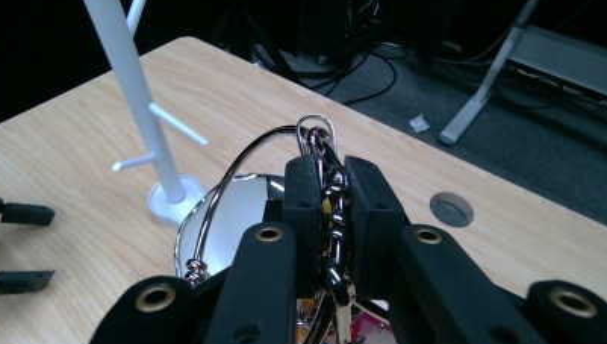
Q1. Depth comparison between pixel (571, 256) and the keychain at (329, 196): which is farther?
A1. pixel (571, 256)

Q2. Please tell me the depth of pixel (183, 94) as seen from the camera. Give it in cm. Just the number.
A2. 49.7

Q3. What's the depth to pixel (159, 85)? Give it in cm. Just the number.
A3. 51.0

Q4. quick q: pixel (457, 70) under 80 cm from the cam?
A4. nope

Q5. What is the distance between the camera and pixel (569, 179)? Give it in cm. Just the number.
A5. 129.7

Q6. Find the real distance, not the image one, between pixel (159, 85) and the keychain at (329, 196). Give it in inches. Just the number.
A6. 19.4

